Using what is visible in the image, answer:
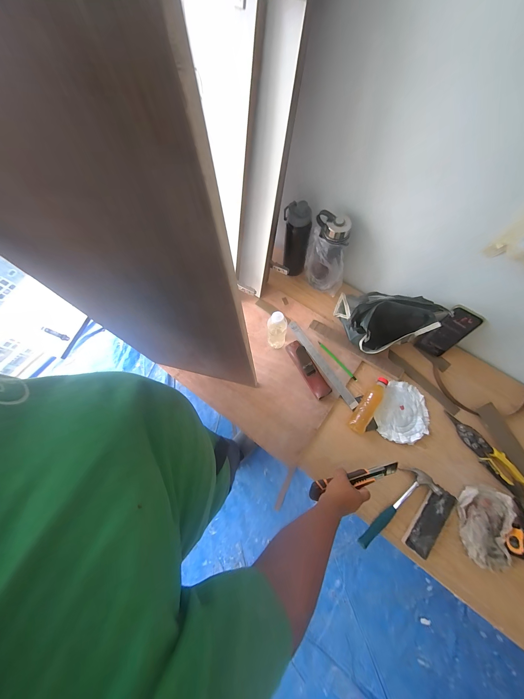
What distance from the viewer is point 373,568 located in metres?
1.08

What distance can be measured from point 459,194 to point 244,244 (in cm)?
52.2

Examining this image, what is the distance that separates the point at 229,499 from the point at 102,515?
4.017 feet

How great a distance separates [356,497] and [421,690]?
1188mm

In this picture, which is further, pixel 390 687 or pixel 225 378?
pixel 390 687

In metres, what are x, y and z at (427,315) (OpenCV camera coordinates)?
(0.412, -0.084, 0.598)

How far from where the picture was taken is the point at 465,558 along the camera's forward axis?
0.61m

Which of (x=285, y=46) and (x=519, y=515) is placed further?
(x=519, y=515)

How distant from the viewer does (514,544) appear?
1.876 ft

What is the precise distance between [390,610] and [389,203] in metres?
1.58

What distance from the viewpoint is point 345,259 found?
76.1 centimetres

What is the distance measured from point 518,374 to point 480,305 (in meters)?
0.26

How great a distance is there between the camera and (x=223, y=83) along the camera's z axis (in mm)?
441

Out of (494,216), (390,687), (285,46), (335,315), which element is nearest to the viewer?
(285,46)

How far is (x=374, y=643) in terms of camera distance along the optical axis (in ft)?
3.30

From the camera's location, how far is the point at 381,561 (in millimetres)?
1080

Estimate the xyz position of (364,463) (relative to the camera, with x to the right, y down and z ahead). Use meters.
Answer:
(0.285, 0.319, 0.671)

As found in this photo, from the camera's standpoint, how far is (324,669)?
96.6 centimetres

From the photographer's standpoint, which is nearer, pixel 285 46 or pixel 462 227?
pixel 285 46

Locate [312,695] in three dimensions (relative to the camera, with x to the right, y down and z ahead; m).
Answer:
(0.197, 1.362, 0.945)

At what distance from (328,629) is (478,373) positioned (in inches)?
46.46

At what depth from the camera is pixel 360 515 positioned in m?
0.64

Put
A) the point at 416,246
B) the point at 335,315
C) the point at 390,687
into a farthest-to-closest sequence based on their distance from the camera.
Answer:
the point at 390,687 > the point at 335,315 > the point at 416,246
